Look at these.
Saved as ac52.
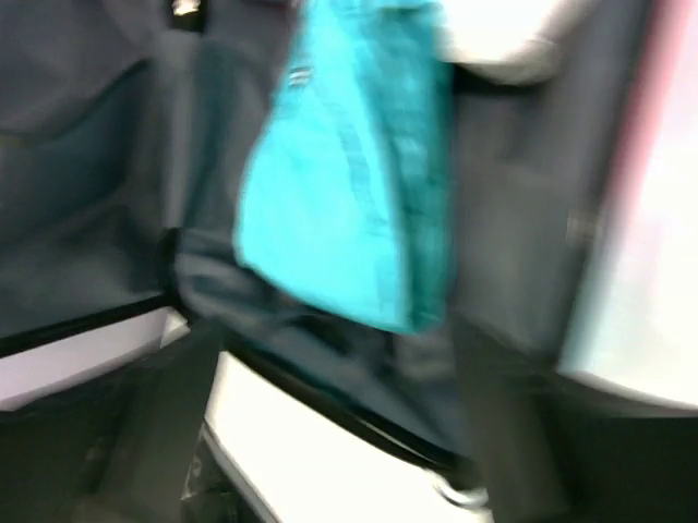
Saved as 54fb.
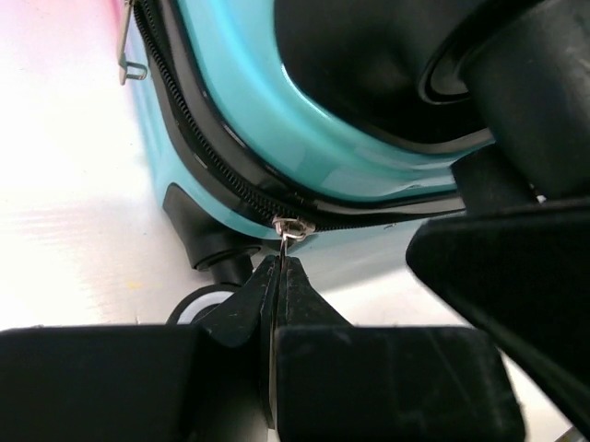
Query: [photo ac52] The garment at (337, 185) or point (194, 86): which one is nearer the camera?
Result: The garment at (337, 185).
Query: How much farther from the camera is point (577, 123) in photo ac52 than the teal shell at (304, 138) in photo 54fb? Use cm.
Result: 14.5 centimeters.
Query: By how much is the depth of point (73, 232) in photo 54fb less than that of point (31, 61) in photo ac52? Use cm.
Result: 18.6 centimeters.
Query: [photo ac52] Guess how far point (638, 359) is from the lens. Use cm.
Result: ~27.3 centimeters.
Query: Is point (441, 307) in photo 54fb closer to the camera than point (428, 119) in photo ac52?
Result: No.
